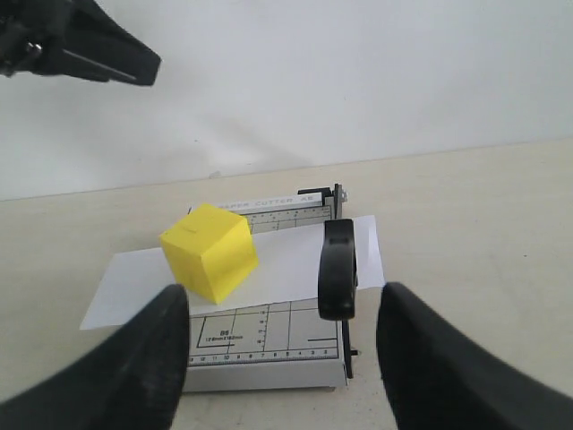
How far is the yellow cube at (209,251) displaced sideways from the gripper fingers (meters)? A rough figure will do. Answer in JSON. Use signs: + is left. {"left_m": 0.06}
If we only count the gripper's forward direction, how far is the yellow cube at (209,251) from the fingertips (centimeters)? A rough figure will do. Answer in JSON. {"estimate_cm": 24}
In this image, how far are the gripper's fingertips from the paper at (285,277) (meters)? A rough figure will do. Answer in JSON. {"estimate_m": 0.31}
